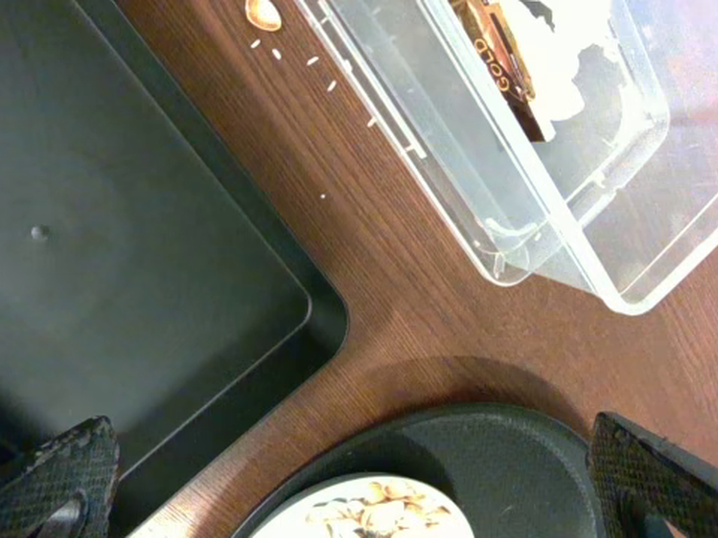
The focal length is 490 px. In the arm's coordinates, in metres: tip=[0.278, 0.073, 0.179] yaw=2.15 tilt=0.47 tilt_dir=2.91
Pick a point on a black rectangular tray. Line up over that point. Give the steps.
Black rectangular tray: at (105, 289)
Spot straight below the gripper: (237, 286)
Offset right in the picture ~ -0.066 m
Offset up in the picture ~ 0.001 m
Picture right, in the arm's axes = (cos(yaw), sin(yaw)) = (cos(2.15), sin(2.15)) = (-0.547, 0.837)
Picture up, in the arm's axes = (-sin(yaw), cos(yaw)) = (-0.837, -0.547)
Move = offset right * picture right + offset up * picture up = -0.066 * (-0.547, 0.837) + 0.001 * (-0.837, -0.547) = (0.035, -0.056) m
Goal = tip + move = (0.278, 0.073) + (0.035, -0.056) = (0.313, 0.017) m
Distance to move = sqrt(0.035**2 + (-0.056)**2) = 0.066 m
Lined up to begin with (within 0.02 m)? 0.066 >= 0.02, so no
